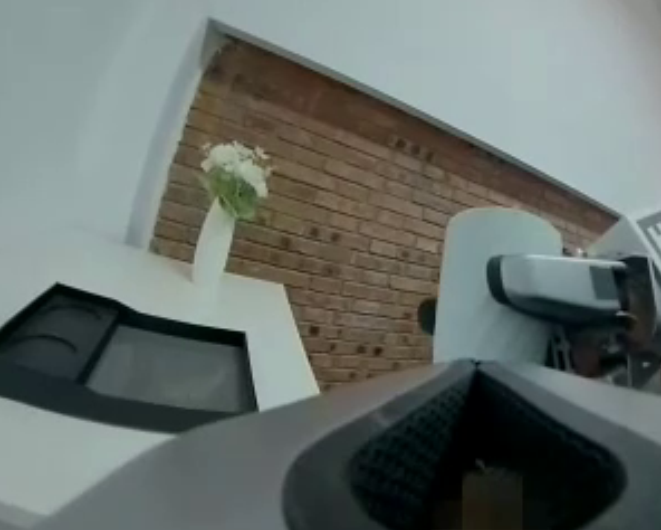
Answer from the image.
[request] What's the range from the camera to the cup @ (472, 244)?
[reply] 17.4 cm.
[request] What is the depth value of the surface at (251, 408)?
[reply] 44.1 cm.
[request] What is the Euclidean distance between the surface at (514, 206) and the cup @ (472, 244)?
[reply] 140.3 cm.
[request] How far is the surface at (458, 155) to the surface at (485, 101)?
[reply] 24.9 cm.
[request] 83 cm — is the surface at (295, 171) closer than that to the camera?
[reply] No.
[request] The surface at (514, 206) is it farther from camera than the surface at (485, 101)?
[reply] Yes.
